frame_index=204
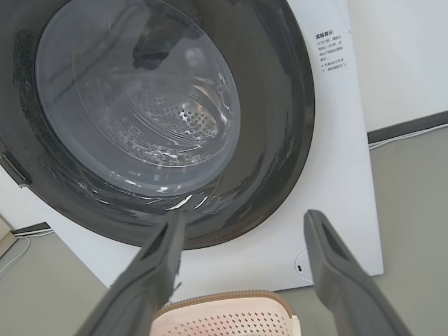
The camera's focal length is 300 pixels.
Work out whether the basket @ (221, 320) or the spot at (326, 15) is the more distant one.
basket @ (221, 320)
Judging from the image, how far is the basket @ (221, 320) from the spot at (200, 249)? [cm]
13.2
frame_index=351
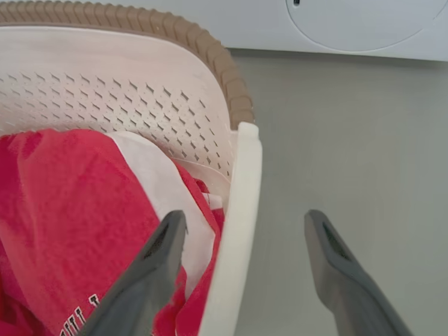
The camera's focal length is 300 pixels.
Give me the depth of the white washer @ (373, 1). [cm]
18.3
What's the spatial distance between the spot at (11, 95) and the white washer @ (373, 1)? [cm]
26.0
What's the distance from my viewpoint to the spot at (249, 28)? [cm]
23.3
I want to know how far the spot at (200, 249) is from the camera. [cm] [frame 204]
56.8
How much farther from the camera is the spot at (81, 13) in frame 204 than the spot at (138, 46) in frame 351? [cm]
22.1
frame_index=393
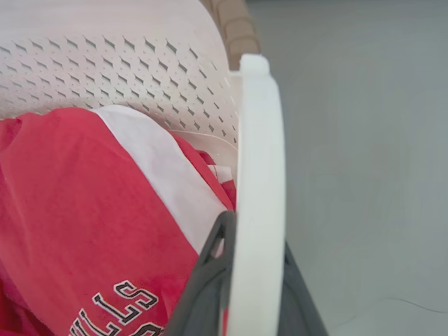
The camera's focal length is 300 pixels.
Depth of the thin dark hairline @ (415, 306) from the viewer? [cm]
18.9
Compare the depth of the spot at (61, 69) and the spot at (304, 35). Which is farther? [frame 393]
spot at (304, 35)
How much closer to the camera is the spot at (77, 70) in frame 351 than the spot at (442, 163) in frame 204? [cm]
52.8
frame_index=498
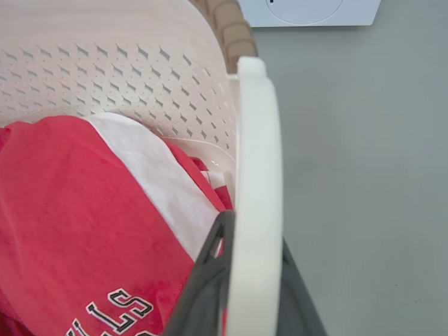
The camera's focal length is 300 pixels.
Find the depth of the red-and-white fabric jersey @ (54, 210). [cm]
18.4
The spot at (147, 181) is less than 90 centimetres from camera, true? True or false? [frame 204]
true
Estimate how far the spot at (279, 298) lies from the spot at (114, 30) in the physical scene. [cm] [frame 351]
22.1
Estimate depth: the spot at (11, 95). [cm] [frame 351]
22.2
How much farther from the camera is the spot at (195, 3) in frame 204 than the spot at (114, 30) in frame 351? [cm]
18.1
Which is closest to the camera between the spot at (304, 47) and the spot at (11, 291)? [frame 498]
spot at (11, 291)
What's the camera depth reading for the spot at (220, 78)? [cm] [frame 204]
39.4
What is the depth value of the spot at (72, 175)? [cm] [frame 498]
18.7
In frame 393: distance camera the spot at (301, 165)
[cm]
21.9
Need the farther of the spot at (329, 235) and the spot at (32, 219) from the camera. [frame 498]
spot at (329, 235)
